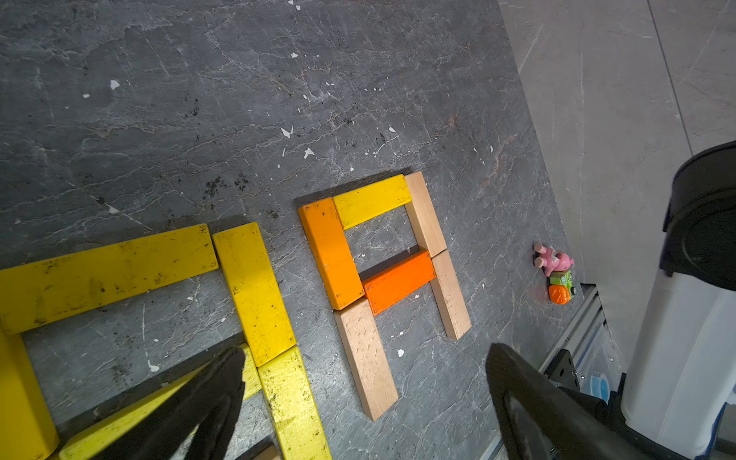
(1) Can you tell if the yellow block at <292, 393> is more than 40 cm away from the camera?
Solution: no
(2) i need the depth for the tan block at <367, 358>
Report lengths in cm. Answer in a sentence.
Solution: Its depth is about 22.0 cm.
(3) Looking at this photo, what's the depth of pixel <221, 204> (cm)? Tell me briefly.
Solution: 19.0 cm.
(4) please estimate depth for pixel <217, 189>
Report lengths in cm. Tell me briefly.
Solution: 19.1 cm.
